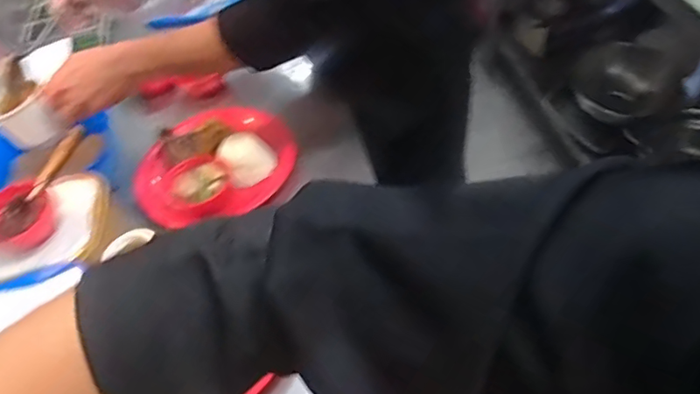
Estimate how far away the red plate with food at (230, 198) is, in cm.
81.9
